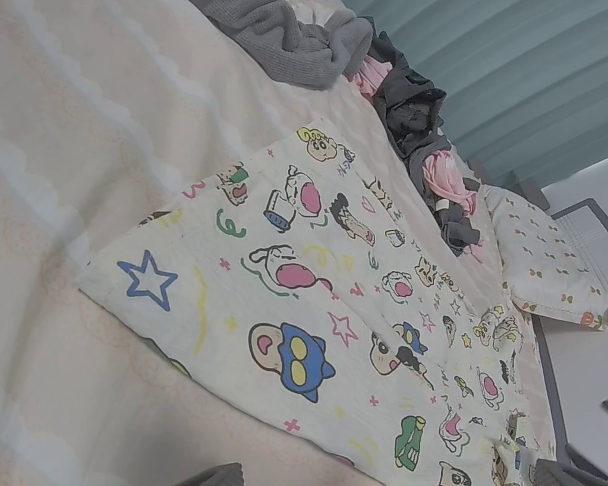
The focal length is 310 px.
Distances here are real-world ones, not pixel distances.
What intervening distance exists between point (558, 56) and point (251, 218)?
165.4cm

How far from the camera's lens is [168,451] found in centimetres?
11.3

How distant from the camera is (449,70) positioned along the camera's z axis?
128.1cm

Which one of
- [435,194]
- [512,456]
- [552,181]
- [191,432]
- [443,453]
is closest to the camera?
[191,432]

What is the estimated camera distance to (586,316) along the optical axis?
0.632 m

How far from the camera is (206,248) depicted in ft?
0.569

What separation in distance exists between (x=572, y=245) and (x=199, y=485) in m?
1.385

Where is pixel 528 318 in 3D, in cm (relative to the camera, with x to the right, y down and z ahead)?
(65.8, 20.1, 73.2)

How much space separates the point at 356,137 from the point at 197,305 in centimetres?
36.5

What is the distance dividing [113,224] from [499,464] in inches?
16.04

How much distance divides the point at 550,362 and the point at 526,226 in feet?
1.588

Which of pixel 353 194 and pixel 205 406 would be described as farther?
pixel 353 194

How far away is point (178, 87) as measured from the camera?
0.241 m

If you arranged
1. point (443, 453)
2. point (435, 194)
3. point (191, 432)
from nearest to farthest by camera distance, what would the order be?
point (191, 432), point (443, 453), point (435, 194)

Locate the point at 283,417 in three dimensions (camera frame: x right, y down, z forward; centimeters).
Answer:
(-1.5, 9.0, 14.7)

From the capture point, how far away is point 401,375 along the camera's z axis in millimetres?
222

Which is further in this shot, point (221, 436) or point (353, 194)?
point (353, 194)

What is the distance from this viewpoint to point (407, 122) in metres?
0.520

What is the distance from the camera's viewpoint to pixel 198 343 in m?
0.141

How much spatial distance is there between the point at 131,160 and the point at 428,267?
13.34 inches

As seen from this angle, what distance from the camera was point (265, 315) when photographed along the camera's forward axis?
17.2 centimetres

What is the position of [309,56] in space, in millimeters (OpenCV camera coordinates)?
(-3, -226, 364)

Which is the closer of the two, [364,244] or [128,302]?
[128,302]
